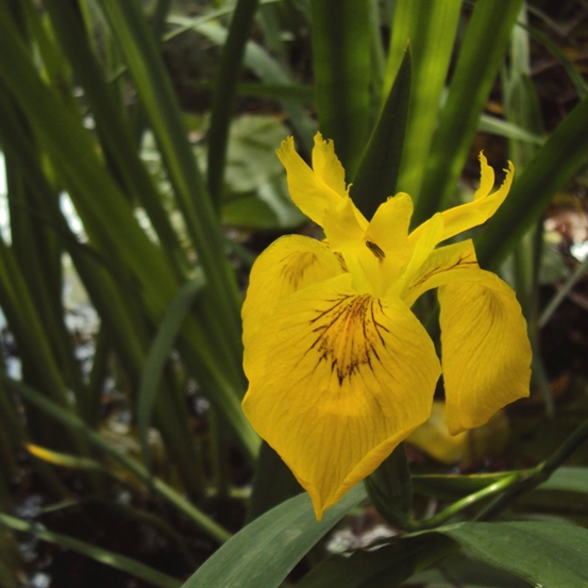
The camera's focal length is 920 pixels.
[request] What's the camera depth reading for the yellow petal at pixel (338,383)? (Unit: centimetres)
[reply] 21.8
[request] camera to pixel (337,376) longer than camera to pixel (393,504)?
[reply] no
[request] distance camera pixel (316,325)
(Unit: centimetres)
[reply] 22.4
[request] Check whether the distance from the camera to pixel (471,55) is below 63 centimeters.
[reply] yes
